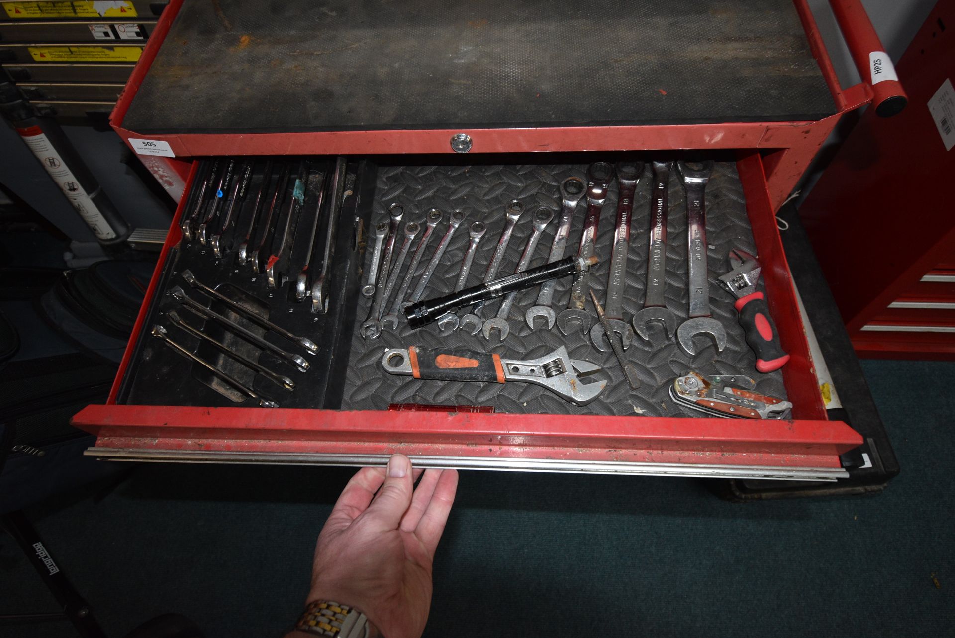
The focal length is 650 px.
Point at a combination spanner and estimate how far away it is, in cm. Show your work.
Position in the image: (697, 261)
Endpoints: (690, 163), (695, 352)
Apparent size = √((695 − 690)² + (352 − 163)²) = 189 px
True size ≈ 18.0 cm
Depth = focal length × true size / apparent size = 650 × 18.0 / 189 = 61.9 cm
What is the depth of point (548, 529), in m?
0.853
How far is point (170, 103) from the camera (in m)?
0.613
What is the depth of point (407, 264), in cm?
67.4
